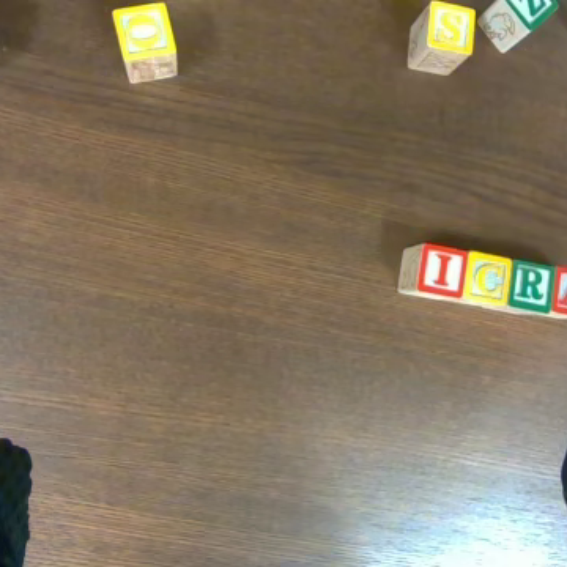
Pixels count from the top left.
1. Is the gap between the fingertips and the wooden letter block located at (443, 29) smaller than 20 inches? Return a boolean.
True
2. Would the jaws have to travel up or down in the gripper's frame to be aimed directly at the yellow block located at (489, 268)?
Down
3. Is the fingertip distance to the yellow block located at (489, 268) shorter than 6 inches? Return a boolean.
False
